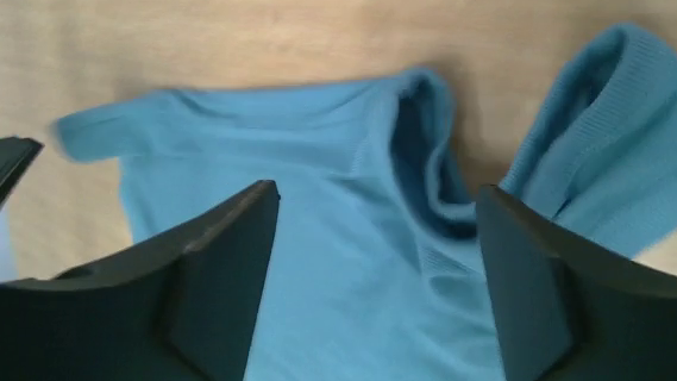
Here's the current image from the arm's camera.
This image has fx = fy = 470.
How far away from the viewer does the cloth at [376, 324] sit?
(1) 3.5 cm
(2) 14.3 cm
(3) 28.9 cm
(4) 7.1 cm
(3)
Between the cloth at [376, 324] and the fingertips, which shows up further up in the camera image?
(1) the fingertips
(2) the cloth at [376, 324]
(1)
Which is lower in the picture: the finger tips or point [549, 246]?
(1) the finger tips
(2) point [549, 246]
(2)
